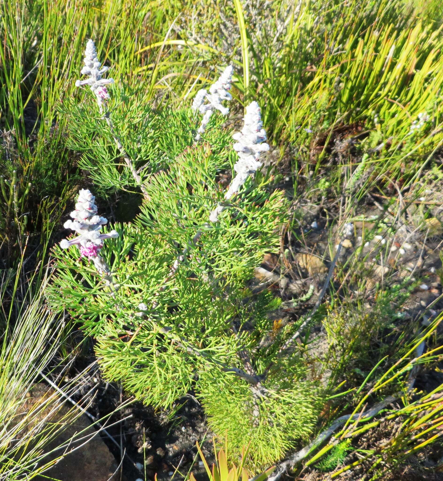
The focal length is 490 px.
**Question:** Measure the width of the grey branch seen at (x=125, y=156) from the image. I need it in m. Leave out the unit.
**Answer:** 0.006

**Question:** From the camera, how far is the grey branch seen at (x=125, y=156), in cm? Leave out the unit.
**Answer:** 61.8

